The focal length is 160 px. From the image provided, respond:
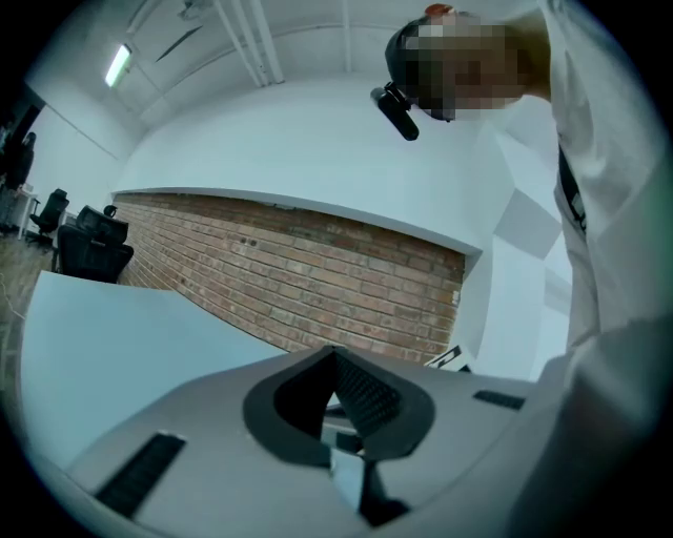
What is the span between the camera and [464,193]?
582 mm

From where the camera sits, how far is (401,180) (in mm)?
615

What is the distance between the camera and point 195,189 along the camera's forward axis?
77.6 centimetres

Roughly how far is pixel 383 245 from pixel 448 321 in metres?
0.469

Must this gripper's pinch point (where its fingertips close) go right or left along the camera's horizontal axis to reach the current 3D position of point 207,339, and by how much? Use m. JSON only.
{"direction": "left", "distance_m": 0.502}

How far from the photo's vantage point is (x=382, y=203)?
0.601 meters

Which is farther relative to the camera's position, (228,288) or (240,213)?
(240,213)

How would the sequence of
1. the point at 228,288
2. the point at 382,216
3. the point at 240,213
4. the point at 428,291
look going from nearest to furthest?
the point at 382,216 < the point at 428,291 < the point at 228,288 < the point at 240,213

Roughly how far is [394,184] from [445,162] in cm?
35.1

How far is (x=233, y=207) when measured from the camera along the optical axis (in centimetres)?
83.9

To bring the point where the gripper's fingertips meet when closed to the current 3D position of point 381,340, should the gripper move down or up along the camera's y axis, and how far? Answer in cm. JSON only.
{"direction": "down", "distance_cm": 26.3}

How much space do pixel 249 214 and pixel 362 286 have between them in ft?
2.390

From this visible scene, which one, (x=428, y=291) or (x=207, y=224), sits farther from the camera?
(x=207, y=224)

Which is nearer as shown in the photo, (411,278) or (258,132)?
(411,278)

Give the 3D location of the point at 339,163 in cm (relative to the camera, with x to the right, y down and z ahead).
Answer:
(1.7, -48.6, 65.7)

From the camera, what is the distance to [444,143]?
649mm

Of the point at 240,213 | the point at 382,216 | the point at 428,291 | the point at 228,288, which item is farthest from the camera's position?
the point at 240,213

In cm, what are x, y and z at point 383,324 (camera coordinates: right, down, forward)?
(20.7, 24.4, 64.7)

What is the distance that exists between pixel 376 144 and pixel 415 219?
1.480 ft

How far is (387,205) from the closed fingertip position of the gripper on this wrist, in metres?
0.610

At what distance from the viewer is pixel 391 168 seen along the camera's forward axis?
630mm

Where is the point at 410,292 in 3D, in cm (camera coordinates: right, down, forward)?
(33.4, 11.1, 66.2)

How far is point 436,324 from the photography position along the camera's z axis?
0.623 meters

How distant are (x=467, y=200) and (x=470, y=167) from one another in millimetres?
254

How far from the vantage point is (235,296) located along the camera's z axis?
2.392 ft

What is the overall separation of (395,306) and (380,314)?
7.9 centimetres

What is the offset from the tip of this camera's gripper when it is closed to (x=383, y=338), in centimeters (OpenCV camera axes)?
(19.8, 25.4, 52.5)
